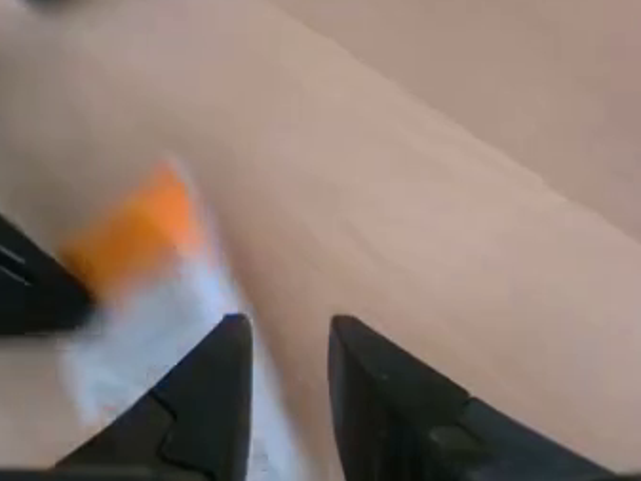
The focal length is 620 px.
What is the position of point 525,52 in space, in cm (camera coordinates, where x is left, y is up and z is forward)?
(-4.5, 4.2, 14.7)

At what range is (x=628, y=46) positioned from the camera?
14.1 cm

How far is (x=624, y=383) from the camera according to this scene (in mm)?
132

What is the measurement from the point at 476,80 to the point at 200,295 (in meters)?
0.09

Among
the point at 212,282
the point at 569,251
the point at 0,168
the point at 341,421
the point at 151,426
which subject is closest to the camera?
the point at 151,426

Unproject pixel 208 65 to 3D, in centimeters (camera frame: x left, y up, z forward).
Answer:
(3.1, 4.8, 16.8)

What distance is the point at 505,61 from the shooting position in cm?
14.8

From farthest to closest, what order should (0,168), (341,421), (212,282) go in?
(0,168), (212,282), (341,421)

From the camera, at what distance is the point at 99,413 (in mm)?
162

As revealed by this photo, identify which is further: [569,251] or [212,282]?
[212,282]

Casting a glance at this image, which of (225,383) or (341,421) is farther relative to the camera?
(341,421)

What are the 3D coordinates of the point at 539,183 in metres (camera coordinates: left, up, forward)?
(-0.047, 0.012, 0.142)

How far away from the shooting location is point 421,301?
14.5 centimetres

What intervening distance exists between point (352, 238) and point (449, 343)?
0.03 meters

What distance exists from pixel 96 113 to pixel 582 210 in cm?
13.1

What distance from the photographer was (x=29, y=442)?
0.17m

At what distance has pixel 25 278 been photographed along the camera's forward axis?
0.15 metres

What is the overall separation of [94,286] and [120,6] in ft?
0.28

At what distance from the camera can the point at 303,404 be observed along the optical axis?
14.8 cm

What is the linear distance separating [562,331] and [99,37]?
0.15 m

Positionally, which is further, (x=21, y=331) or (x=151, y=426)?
(x=21, y=331)

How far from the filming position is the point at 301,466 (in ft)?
0.48

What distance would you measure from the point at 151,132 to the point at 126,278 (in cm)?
4.2
